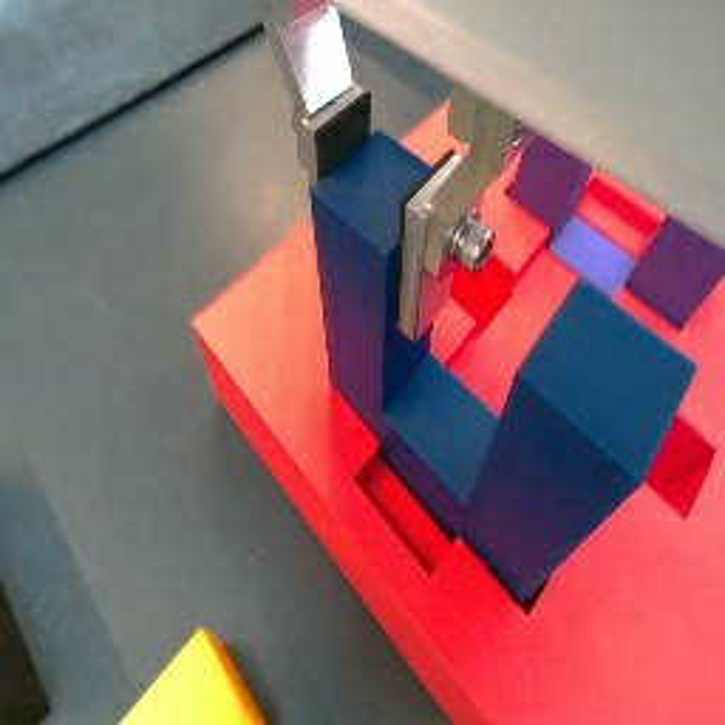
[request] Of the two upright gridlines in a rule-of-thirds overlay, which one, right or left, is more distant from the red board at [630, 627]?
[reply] Left
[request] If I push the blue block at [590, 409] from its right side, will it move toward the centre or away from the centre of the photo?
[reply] Toward the centre
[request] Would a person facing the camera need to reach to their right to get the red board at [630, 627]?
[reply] No
